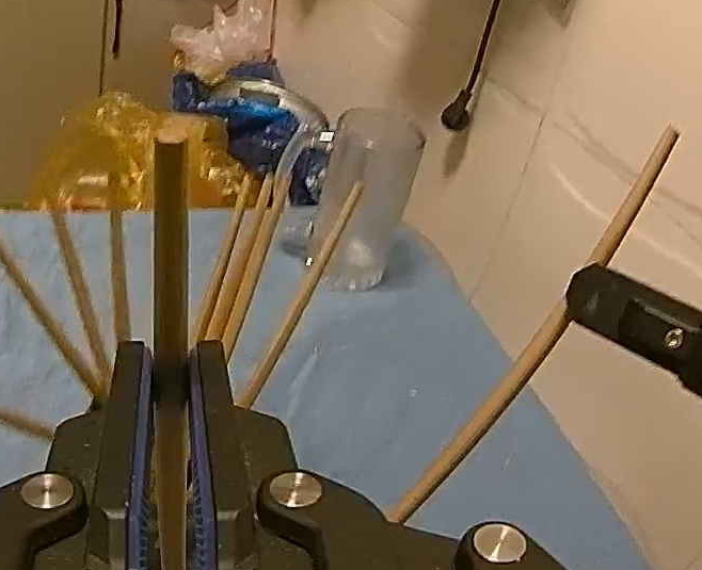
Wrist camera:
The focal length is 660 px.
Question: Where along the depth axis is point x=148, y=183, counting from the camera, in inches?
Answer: It's about 30.8in away.

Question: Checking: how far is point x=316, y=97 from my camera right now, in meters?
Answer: 1.183m from the camera.

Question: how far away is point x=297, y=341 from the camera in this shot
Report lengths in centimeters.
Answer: Around 53.9cm.

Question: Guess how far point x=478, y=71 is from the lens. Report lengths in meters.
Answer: Its depth is about 0.769m.

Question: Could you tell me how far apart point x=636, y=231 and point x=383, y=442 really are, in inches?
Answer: They're about 13.0in apart.

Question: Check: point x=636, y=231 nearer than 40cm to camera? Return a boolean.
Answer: False

